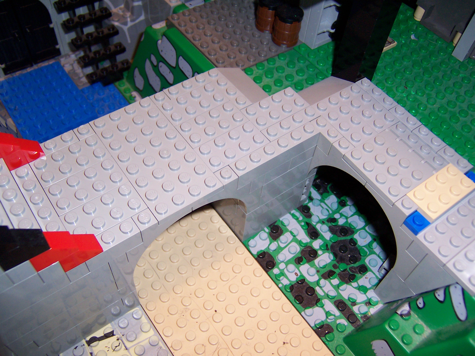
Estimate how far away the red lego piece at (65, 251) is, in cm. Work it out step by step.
Edges: (29, 260), (102, 249)
Actual span ≈ 2.6 cm
Span in pixels = √((102 - 29)² + (260 - 249)²) = 74 px
Focal length ≈ 450 px
Distance = focal length · actual span / span in pixels = 450 · 2.6 / 74 = 15.8 cm
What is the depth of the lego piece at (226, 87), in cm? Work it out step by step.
Edges: (207, 71), (246, 105)
Actual span ≈ 2.6 cm
Span in pixels = √((246 - 207)² + (105 - 71)²) = 52 px
Distance = focal length · actual span / span in pixels = 450 · 2.6 / 52 = 22.5 cm
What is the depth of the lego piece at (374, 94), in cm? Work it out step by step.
Edges: (360, 80), (393, 106)
Actual span ≈ 2.2 cm
Span in pixels = √((393 - 360)² + (106 - 80)²) = 42 px
Distance = focal length · actual span / span in pixels = 450 · 2.2 / 42 = 23.6 cm
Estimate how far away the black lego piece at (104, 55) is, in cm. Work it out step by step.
Edges: (78, 63), (124, 46)
Actual span ≈ 3.3 cm
Span in pixels = √((124 - 78)² + (63 - 46)²) = 49 px
Distance = focal length · actual span / span in pixels = 450 · 3.3 / 49 = 30.3 cm
